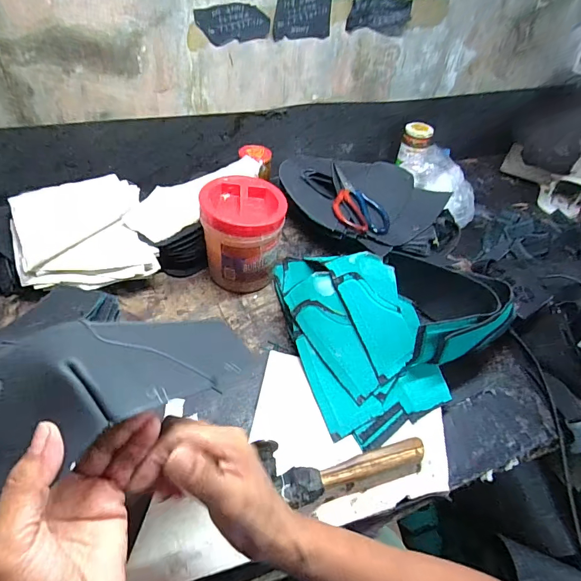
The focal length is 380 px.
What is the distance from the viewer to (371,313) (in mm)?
500

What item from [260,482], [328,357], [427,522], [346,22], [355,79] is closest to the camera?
[260,482]

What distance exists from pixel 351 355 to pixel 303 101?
0.53 m

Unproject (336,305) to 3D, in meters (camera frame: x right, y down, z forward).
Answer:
(0.060, 0.020, 0.500)

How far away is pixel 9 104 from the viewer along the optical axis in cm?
58.8

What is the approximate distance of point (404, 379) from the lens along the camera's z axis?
48.6cm

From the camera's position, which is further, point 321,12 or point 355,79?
point 355,79

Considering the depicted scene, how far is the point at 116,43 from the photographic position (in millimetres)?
583

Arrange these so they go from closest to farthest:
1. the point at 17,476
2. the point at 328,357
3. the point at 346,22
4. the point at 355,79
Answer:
1. the point at 17,476
2. the point at 328,357
3. the point at 346,22
4. the point at 355,79

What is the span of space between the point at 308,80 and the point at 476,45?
1.229ft

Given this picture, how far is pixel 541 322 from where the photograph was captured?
558 millimetres

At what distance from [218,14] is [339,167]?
320 millimetres

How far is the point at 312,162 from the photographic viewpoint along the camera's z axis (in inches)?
29.33

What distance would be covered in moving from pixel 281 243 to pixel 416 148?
388 mm

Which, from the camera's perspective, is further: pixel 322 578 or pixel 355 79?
pixel 355 79

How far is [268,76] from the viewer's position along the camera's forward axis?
69.9 centimetres

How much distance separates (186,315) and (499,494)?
0.67 meters

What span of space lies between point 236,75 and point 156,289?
403 millimetres

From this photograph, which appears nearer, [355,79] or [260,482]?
[260,482]

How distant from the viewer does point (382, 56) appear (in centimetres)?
74.3

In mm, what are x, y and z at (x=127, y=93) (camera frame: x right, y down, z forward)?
(-270, -327, 637)

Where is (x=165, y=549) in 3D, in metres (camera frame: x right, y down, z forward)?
(-0.113, 0.235, 0.348)

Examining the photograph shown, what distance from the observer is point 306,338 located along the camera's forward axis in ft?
1.63
